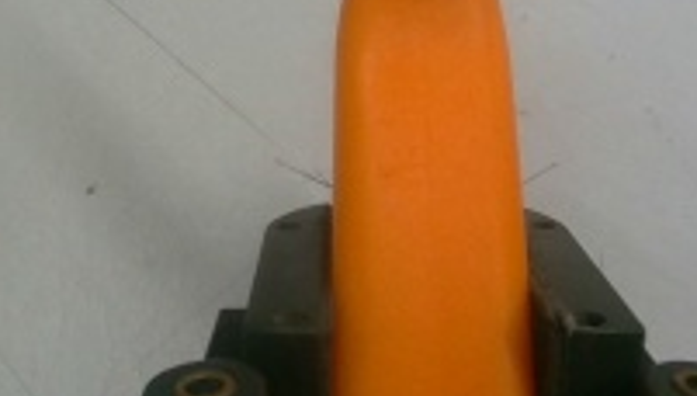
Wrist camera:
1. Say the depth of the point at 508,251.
86mm.
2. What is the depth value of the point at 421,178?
89mm.
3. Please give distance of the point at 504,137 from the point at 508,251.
15mm.
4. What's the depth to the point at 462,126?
92mm.
